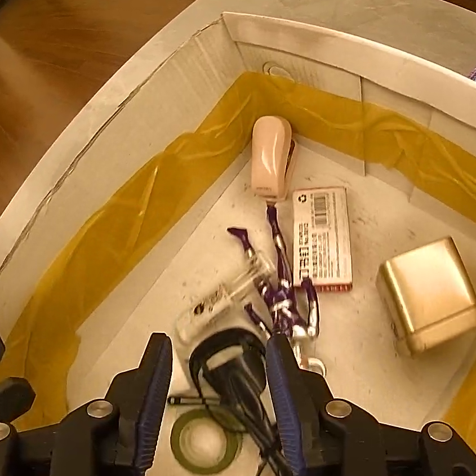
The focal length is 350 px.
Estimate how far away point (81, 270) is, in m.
0.207
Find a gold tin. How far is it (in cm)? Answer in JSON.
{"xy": [429, 303], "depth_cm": 14.9}
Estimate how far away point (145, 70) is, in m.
0.379
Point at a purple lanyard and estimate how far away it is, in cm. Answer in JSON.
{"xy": [283, 289], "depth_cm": 21.4}
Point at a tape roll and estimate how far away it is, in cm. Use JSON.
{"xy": [207, 441], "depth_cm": 21.0}
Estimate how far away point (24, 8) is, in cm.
252.8
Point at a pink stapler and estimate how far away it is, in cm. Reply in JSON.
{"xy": [271, 159], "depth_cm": 22.7}
